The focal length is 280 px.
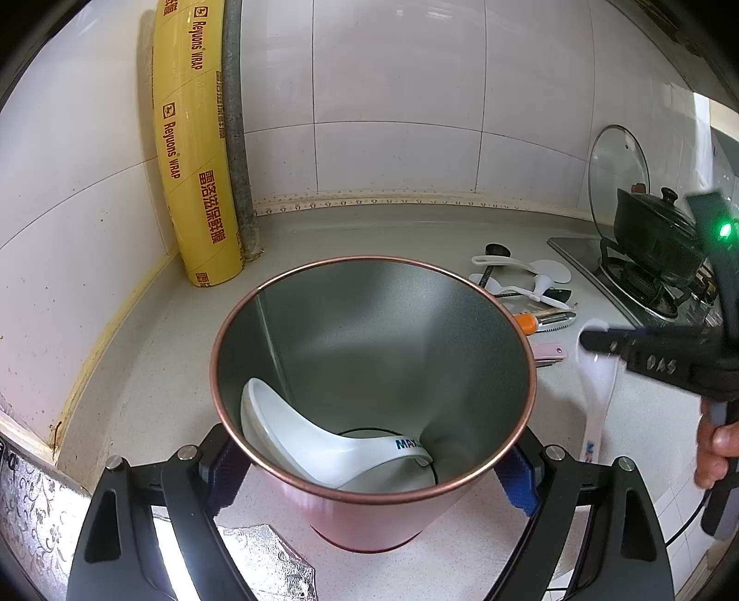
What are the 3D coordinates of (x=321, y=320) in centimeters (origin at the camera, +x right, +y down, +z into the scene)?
(-2.0, 0.1, 12.0)

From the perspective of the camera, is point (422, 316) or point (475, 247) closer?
point (422, 316)

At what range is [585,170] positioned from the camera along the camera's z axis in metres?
0.441

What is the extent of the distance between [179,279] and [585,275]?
2.083ft

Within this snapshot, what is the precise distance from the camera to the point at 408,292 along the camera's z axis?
4.60 inches

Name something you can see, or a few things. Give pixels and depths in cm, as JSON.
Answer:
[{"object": "cup", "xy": [370, 370], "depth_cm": 13.5}]

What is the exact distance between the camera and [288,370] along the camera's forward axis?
12.0cm

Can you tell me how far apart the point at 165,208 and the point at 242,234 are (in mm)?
124

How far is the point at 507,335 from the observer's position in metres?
0.088

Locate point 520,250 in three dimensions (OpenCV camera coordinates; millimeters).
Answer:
(264, -116, 429)

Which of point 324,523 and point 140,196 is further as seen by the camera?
point 140,196

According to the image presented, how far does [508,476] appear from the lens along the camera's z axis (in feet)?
0.243

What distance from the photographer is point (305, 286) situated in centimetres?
11.1

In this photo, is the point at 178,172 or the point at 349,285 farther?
the point at 178,172

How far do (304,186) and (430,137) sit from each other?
9.18 inches

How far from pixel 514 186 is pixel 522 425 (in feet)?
1.853

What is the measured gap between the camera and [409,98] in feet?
1.170

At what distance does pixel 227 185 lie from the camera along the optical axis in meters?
0.293
